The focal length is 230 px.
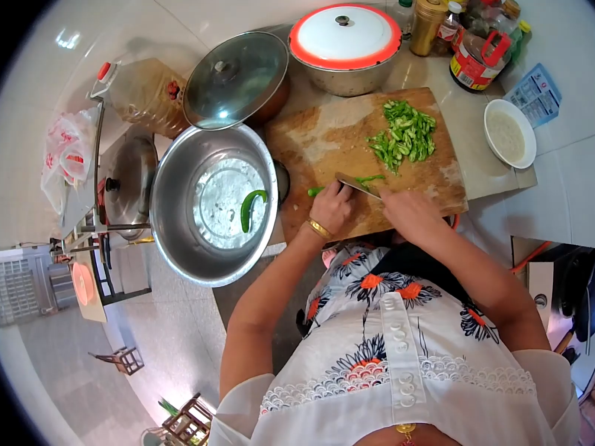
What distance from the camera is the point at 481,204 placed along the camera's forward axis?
0.654m

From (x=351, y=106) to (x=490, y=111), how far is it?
33.7 cm

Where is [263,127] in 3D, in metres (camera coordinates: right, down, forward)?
(-0.081, -0.216, 0.483)

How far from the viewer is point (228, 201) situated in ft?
1.706

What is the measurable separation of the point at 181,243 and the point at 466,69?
777 mm

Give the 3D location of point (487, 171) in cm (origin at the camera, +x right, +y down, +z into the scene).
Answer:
(42.3, -12.2, 37.2)

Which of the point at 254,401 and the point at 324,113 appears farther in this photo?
the point at 324,113

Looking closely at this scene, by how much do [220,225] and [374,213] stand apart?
34.8 centimetres

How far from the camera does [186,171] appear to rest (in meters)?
0.515

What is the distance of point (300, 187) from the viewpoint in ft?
1.531

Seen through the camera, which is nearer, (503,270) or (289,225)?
(503,270)

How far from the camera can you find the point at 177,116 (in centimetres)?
45.2

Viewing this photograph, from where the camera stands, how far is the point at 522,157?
12.48 inches

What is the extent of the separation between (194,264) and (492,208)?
94.0cm

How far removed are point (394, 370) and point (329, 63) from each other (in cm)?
46.5

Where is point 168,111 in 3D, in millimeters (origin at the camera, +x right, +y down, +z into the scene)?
(-314, -262, 432)

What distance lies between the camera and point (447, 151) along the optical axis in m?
0.380

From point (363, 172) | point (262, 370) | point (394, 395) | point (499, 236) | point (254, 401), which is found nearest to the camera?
point (394, 395)

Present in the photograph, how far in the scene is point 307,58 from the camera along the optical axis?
13.52 inches

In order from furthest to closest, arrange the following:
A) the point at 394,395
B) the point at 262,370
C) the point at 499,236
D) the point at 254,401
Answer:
1. the point at 499,236
2. the point at 262,370
3. the point at 254,401
4. the point at 394,395

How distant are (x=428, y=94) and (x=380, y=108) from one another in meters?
0.128

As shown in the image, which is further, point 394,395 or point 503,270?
point 503,270

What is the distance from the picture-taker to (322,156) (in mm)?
451
